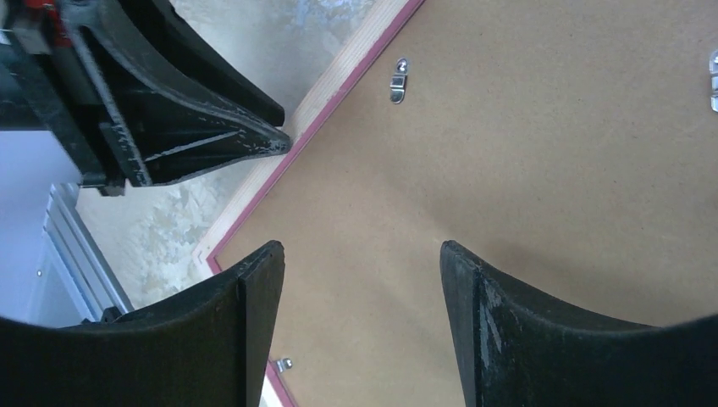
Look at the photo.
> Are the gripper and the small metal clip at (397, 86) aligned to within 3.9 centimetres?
yep
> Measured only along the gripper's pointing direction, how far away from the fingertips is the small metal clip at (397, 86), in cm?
9.6
